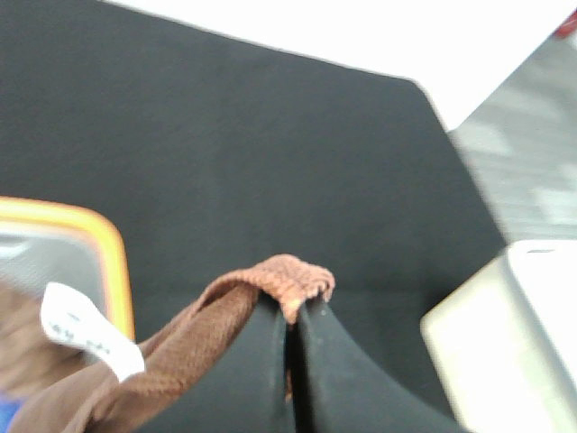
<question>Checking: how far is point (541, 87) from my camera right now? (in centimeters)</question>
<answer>about 346.4 centimeters</answer>
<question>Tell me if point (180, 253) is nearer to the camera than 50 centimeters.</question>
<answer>no</answer>
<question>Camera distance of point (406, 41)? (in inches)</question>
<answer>about 44.0 inches</answer>
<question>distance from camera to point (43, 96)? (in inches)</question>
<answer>about 27.4 inches</answer>
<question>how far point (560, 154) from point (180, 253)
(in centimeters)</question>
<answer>about 302.8 centimeters</answer>
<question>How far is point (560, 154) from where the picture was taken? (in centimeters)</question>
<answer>about 293.4 centimeters</answer>
